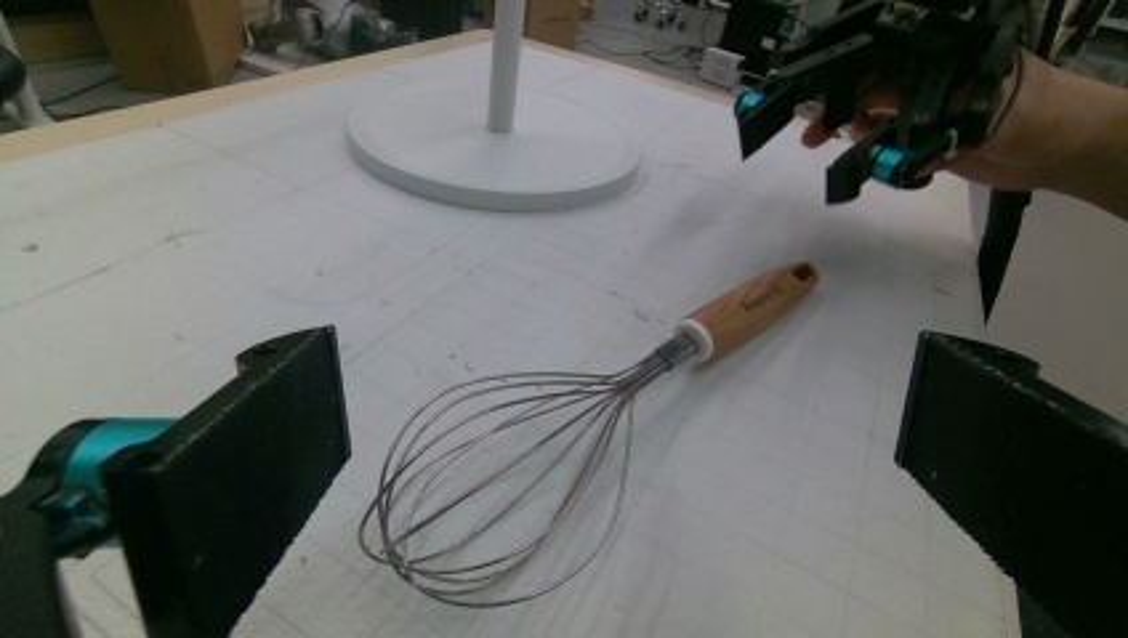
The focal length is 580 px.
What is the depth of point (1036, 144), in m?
0.326
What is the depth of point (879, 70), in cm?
30.5
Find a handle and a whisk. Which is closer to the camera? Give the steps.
Handle: pixel (738, 315), depth: about 26.0 cm
Whisk: pixel (498, 453), depth: about 20.8 cm
Depths: 20.8 < 26.0
Closer: whisk
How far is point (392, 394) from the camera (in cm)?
22.2
